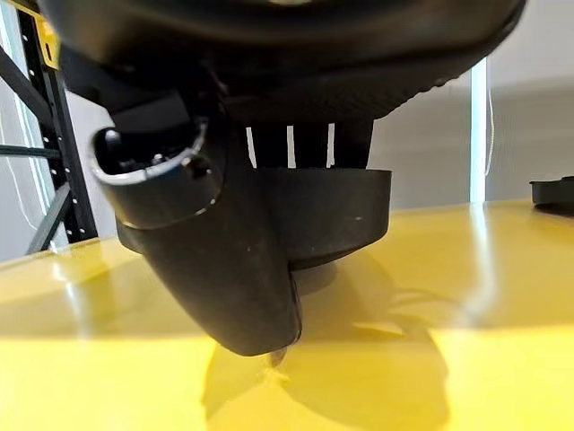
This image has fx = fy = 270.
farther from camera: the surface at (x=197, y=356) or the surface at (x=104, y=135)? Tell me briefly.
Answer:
The surface at (x=197, y=356) sits farther back.
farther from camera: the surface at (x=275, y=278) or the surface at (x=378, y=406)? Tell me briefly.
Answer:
The surface at (x=378, y=406) sits farther back.
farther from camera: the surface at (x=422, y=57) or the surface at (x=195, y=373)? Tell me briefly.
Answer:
The surface at (x=195, y=373) sits farther back.
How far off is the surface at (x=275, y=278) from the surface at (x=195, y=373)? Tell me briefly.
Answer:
About 8 cm apart.
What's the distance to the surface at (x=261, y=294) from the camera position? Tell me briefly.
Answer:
7 cm.
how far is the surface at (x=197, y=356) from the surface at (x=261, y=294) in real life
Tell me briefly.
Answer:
Roughly 8 cm.
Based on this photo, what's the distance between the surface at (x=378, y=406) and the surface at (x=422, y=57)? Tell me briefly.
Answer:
10 cm
